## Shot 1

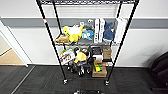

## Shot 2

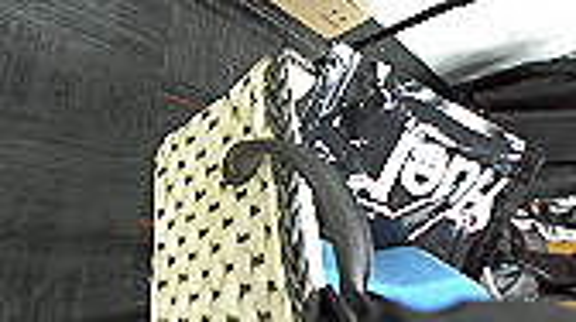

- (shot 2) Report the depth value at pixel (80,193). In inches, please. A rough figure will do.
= 25
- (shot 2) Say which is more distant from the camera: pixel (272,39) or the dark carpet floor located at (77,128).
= pixel (272,39)
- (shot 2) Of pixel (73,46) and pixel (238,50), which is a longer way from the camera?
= pixel (238,50)
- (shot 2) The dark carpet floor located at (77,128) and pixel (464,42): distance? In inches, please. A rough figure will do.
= 65
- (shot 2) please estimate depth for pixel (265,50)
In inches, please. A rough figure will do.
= 42
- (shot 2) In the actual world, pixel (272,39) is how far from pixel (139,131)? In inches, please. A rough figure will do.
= 24
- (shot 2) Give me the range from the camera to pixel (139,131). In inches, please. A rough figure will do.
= 29
